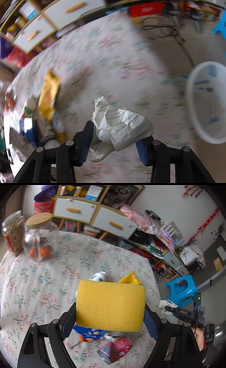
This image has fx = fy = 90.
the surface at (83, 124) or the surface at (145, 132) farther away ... surface at (83, 124)
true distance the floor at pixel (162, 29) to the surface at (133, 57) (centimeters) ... 53.4
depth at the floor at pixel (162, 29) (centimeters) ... 46.9
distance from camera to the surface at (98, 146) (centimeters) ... 9.5
